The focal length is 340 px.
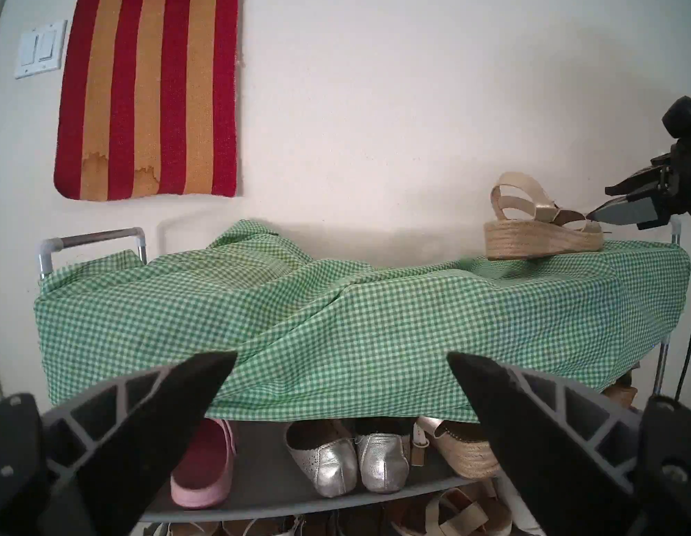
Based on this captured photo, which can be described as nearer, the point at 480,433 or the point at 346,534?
the point at 480,433

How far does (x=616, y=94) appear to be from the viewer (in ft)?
2.43

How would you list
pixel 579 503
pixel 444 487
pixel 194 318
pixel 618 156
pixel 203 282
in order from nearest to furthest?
pixel 579 503, pixel 194 318, pixel 203 282, pixel 444 487, pixel 618 156

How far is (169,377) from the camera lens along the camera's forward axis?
8.3cm

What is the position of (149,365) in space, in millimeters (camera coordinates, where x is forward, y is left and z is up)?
(276, 171, -85)

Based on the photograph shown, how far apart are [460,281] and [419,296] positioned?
0.05m

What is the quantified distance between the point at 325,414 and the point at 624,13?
4.129 feet

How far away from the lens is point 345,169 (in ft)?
2.14

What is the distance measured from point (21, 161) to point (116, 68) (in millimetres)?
266

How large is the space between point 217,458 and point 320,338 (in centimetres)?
28.0

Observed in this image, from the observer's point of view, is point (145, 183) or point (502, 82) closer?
point (145, 183)

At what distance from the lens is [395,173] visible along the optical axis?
2.197ft

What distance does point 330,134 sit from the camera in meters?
0.64

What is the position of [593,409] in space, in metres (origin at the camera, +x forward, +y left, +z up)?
(0.069, -0.056, -0.032)

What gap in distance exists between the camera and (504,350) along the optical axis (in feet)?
1.10

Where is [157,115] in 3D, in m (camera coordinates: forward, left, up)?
(0.580, 0.348, 0.284)

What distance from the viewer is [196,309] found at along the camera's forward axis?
0.979 ft

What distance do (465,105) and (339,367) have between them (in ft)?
2.03

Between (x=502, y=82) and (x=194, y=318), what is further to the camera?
(x=502, y=82)

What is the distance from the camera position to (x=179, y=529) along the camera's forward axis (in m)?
0.40

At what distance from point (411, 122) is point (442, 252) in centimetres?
27.2

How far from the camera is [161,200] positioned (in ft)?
1.97

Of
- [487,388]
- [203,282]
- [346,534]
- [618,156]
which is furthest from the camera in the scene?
[618,156]
